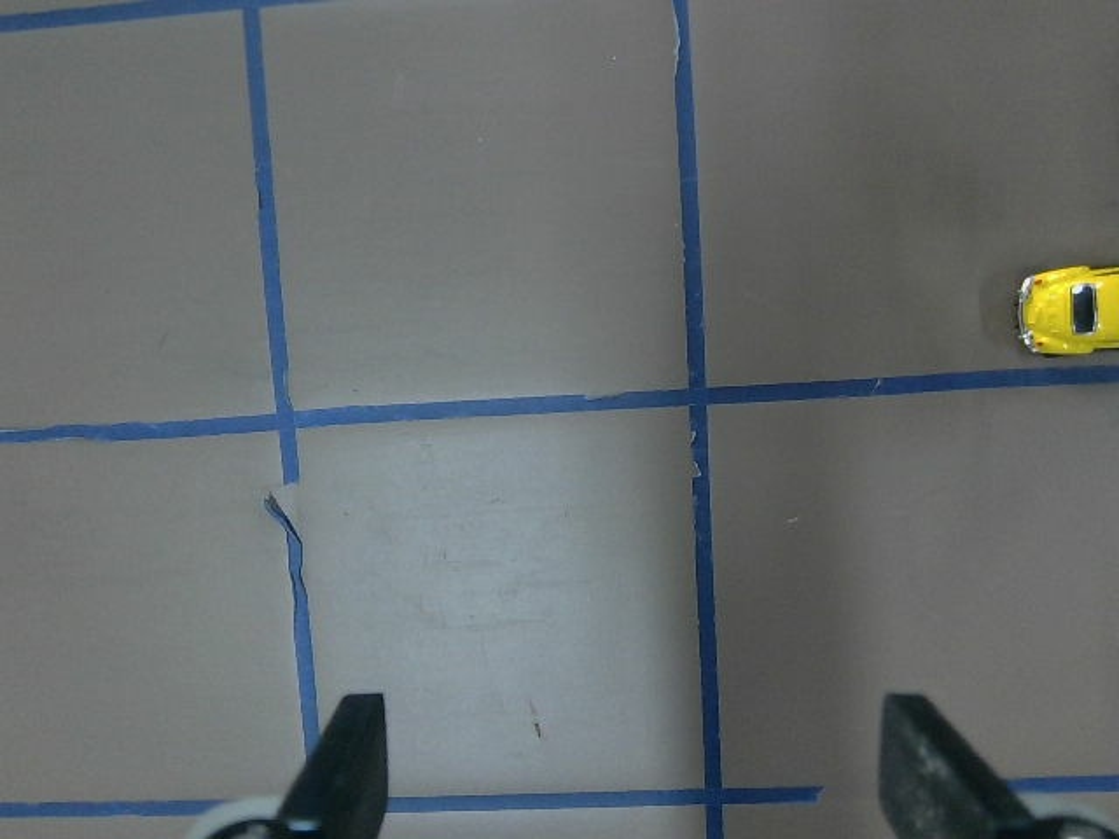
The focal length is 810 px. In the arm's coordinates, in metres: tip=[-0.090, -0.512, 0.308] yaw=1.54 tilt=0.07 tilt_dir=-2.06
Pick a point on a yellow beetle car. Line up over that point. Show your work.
Yellow beetle car: pixel (1067, 305)
Where the gripper would land: (618, 478)
Gap right in the image ≈ 0.237 m
Gap up in the image ≈ 0.095 m
Image right, in the arm's axes = (cos(yaw), sin(yaw)) = (cos(1.54), sin(1.54)) = (0.031, 1.000)
Image up, in the arm's axes = (-sin(yaw), cos(yaw)) = (-1.000, 0.031)
Move = gap right × image right + gap up × image up = 0.237 × (0.031, 1.000) + 0.095 × (-1.000, 0.031) = (-0.088, 0.240) m
Target = tip + move = (-0.090, -0.512) + (-0.088, 0.240) = (-0.178, -0.272) m
Distance to move = √((-0.088)² + 0.240²) = 0.256 m
Lined up before moving (within 0.02 m)? 0.256 ≥ 0.02, so no
